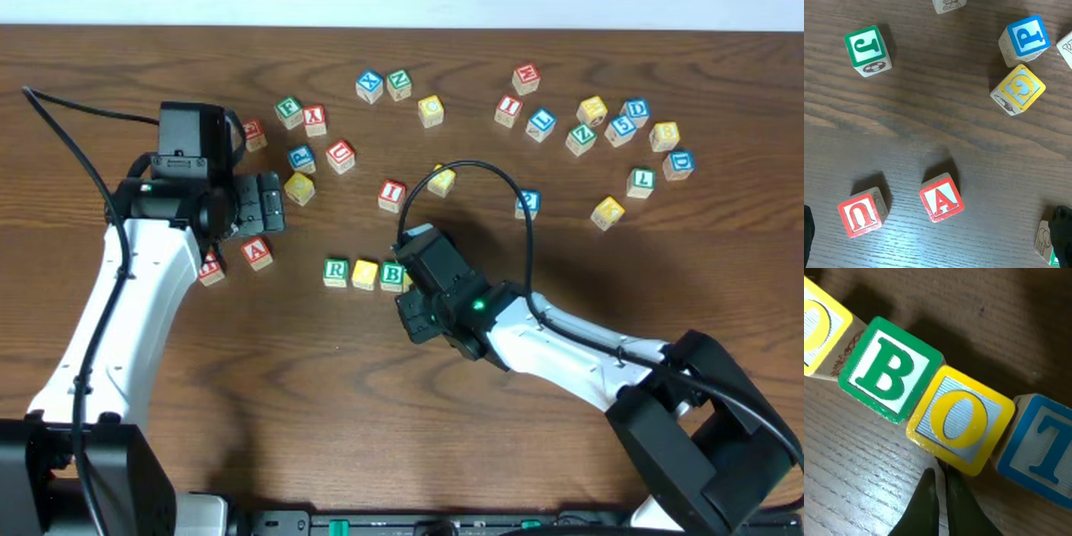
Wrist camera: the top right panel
From the wrist camera, does the cube at (x=943, y=200) show up left or right of the gripper? Answer: right
Along the direction of approach, how far does the cube at (x=943, y=200) lie ahead of the tips? Answer: about 8.4 cm
